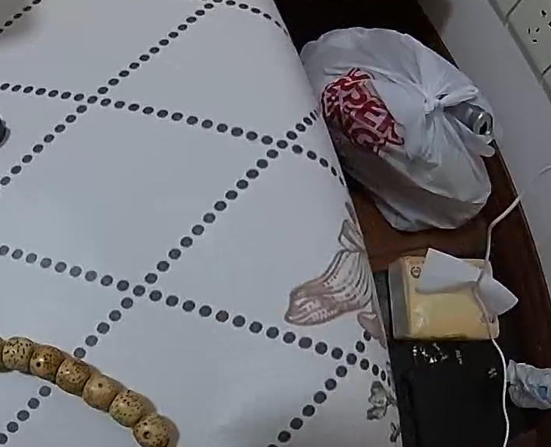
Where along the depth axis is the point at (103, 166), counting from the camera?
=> 0.141 m
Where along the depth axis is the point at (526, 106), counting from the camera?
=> 0.562 m
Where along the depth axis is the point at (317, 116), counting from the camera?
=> 0.163 m
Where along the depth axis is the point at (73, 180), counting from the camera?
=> 0.138 m
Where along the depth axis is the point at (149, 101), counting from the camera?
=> 0.152 m
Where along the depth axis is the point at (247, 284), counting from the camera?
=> 0.135 m
